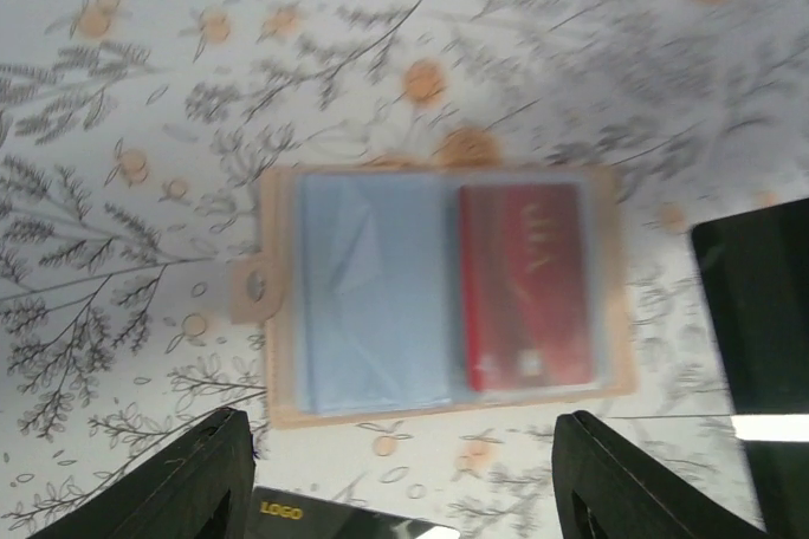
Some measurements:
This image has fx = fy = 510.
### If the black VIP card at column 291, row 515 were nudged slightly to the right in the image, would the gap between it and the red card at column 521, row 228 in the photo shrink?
yes

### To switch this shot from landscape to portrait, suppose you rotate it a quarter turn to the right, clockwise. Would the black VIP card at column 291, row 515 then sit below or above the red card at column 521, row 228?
above

